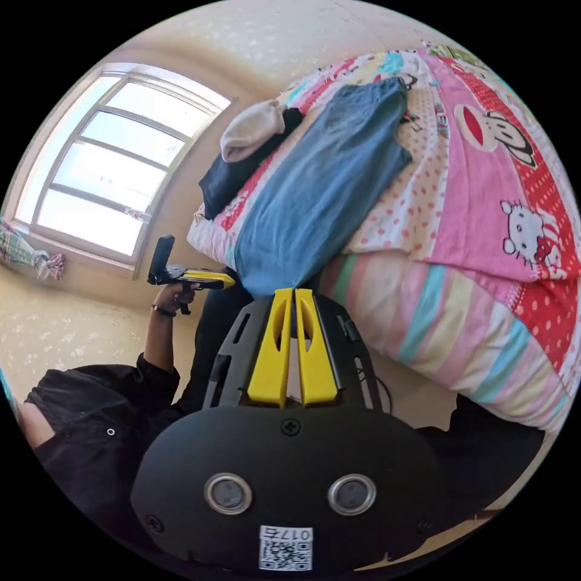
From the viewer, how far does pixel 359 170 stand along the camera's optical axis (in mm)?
186

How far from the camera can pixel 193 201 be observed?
121.1 cm

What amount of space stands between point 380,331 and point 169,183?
1.74 meters

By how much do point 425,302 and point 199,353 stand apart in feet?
1.64

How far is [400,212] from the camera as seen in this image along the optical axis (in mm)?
162

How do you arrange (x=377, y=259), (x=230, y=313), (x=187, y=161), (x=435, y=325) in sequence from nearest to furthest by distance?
(x=435, y=325)
(x=377, y=259)
(x=230, y=313)
(x=187, y=161)

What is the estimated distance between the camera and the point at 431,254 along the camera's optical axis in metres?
0.14

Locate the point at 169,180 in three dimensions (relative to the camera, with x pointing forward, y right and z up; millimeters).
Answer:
(1008, -1030, 1000)

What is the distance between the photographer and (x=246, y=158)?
46.8 cm

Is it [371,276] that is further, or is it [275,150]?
[275,150]

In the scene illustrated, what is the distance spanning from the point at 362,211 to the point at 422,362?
0.652 feet

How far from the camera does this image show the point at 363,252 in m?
0.19

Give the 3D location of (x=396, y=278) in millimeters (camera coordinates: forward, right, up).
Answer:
(164, 116, 22)

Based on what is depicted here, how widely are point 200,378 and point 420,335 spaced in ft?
1.55

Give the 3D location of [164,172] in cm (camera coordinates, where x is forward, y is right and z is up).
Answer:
(104.6, -116.9, 115.9)

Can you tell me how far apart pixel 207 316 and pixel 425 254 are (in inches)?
19.74

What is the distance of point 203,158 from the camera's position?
1.07 m

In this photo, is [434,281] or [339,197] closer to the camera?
[434,281]

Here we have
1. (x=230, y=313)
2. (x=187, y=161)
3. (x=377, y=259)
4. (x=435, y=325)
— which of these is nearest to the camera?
(x=435, y=325)

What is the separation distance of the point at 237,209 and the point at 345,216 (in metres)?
0.41

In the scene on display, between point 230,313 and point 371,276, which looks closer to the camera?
point 371,276

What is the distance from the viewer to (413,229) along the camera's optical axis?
0.504ft

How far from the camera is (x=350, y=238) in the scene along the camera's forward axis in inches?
7.98
